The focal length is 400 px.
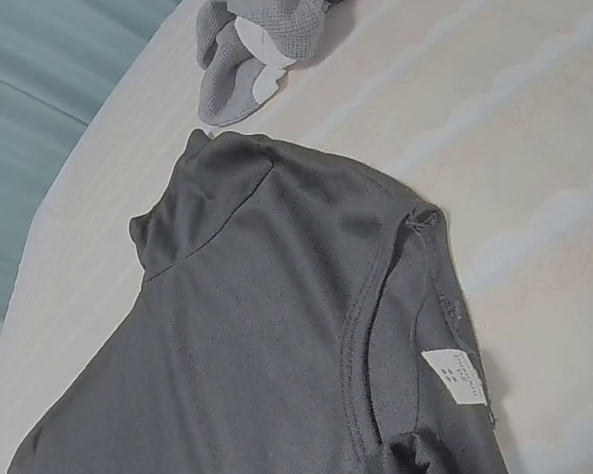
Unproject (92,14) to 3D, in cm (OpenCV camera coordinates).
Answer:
(-68.9, -83.7, 129.3)

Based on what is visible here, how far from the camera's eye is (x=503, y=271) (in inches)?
5.99

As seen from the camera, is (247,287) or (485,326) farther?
(247,287)

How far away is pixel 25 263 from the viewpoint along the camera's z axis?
111.7 cm

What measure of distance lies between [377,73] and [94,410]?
36.8cm

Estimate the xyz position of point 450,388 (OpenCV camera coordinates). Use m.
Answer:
(0.057, 0.052, 0.133)

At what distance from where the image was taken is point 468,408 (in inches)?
4.95

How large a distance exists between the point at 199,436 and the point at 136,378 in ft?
0.35

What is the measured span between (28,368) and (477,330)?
0.73 metres

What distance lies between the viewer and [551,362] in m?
0.12

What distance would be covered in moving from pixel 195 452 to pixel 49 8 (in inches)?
63.78

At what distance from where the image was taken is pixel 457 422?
0.12m

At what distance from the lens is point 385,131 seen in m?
0.24

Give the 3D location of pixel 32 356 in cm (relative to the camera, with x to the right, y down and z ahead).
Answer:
(-46.6, 18.8, 59.0)

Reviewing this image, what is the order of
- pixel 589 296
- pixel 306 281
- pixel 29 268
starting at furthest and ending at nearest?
pixel 29 268, pixel 306 281, pixel 589 296

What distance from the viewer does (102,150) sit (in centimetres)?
84.0

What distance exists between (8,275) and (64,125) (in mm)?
1113

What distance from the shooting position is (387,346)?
165mm

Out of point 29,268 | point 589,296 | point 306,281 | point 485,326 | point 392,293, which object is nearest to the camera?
point 589,296

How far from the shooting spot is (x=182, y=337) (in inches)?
10.66

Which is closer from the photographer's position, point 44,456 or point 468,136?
point 468,136

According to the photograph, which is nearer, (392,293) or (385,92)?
(392,293)

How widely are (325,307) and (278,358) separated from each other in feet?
0.12
